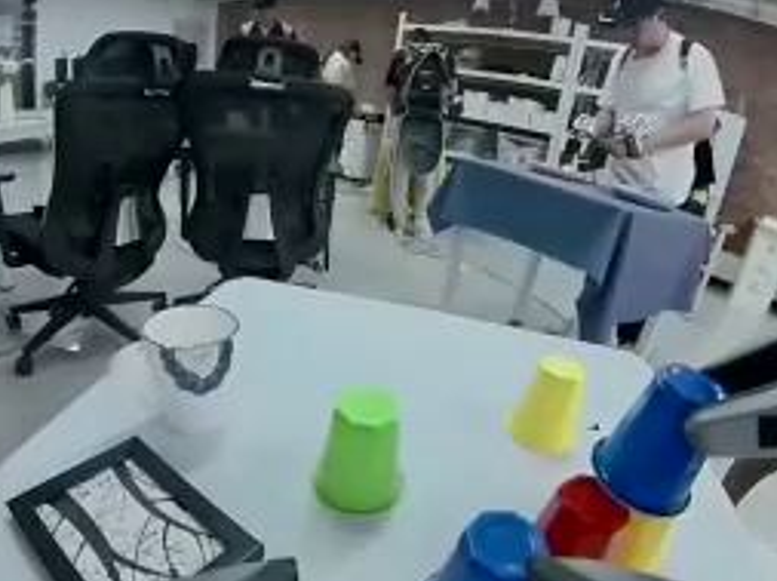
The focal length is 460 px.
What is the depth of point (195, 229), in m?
1.502
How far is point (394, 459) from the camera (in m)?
0.330
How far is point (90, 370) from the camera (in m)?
1.448
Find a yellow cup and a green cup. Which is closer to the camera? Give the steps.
Yellow cup: at (548, 419), depth ≈ 42.1 cm
Green cup: at (357, 481), depth ≈ 32.0 cm
Compare the depths: 32.0 < 42.1
Closer to the camera: green cup
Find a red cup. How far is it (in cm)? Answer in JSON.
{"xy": [581, 517], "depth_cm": 25.9}
